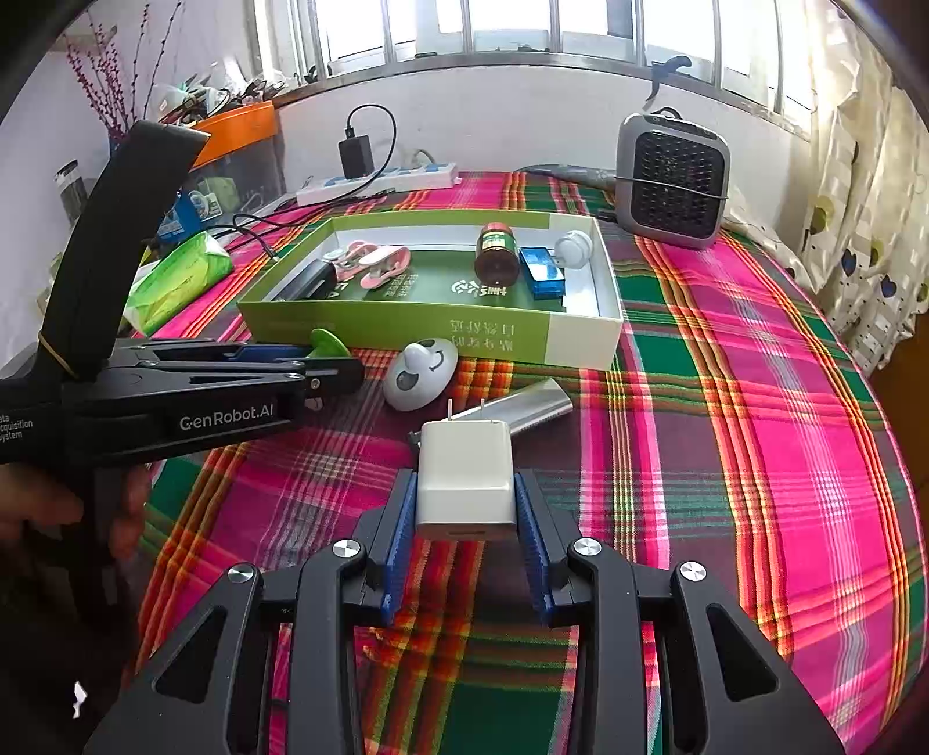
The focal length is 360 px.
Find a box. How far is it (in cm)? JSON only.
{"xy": [382, 318], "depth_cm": 18.9}
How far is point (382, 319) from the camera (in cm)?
19.0
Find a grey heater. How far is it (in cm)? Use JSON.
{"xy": [672, 164], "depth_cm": 23.9}
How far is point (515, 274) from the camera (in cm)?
23.7
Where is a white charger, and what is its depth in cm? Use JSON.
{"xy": [465, 496], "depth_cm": 10.9}
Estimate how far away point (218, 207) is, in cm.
46.7
